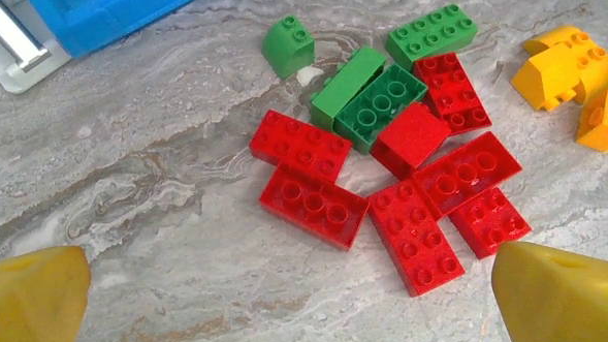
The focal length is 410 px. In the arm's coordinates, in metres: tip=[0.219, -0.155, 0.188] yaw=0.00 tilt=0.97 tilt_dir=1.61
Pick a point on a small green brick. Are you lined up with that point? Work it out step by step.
Small green brick: at (288, 48)
Spot straight below the gripper: (306, 317)
Gap right in the picture ~ -0.008 m
Gap up in the picture ~ 0.180 m
Picture right, in the arm's axes = (cos(yaw), sin(yaw)) = (cos(0.00), sin(0.00)) = (1.000, 0.000)
Picture up, in the arm's axes = (-sin(yaw), cos(yaw)) = (0.000, 1.000)
Move = gap right * picture right + gap up * picture up = -0.008 * (1.000, 0.000) + 0.180 * (0.000, 1.000) = (-0.008, 0.180) m
Target = tip + move = (0.219, -0.155) + (-0.008, 0.180) = (0.211, 0.025) m
Distance to move = sqrt((-0.008)**2 + 0.180**2) = 0.180 m
Lined up (within 0.02 m)? 0.180 >= 0.02, so no
